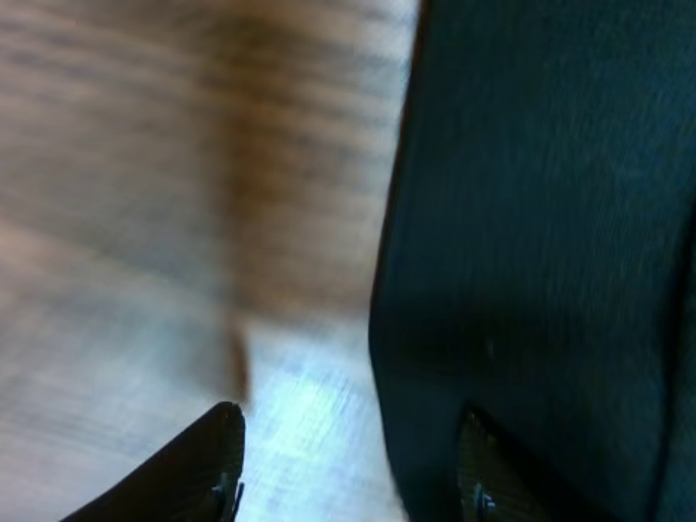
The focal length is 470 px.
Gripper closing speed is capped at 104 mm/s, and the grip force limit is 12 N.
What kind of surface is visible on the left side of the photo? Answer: A brown wood-grain surface
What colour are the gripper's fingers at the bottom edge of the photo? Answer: The gripper's fingers are black.
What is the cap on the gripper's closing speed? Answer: 104 mm/s
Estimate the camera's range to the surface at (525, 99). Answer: Approx. 3.5 in.
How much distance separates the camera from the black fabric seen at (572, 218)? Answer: Approx. 3.8 in.
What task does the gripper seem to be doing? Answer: Handling or folding cloth
